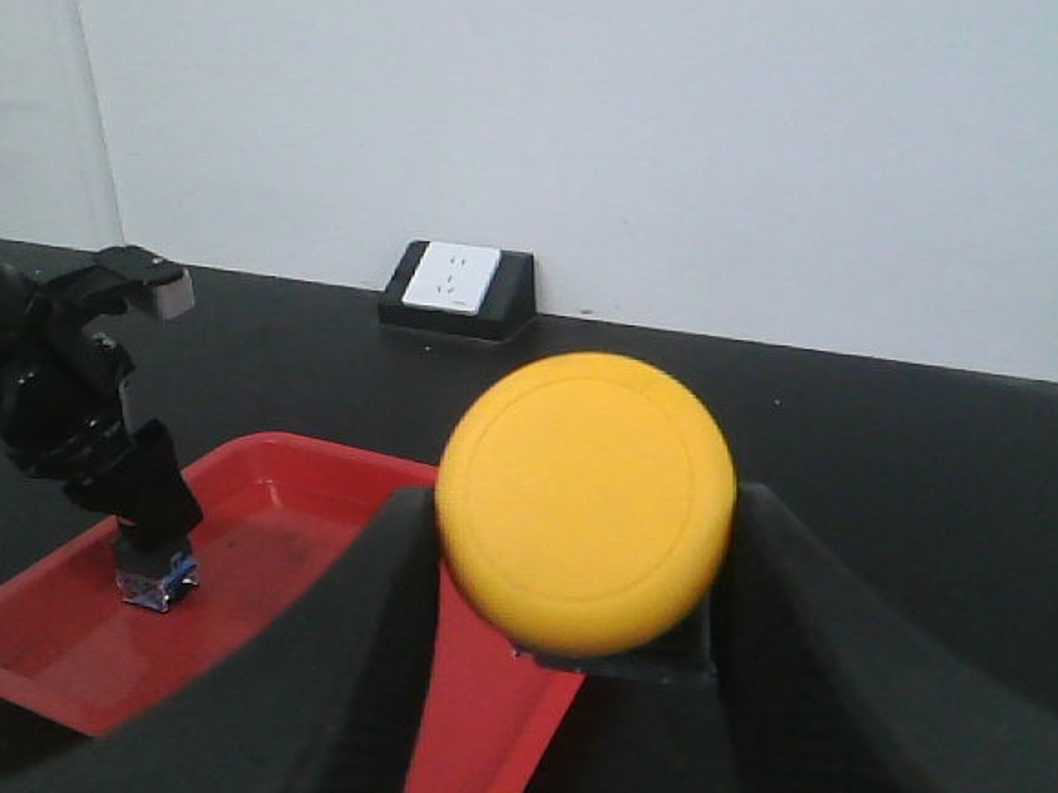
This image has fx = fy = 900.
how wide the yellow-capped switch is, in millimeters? 37
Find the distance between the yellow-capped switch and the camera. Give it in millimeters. 110
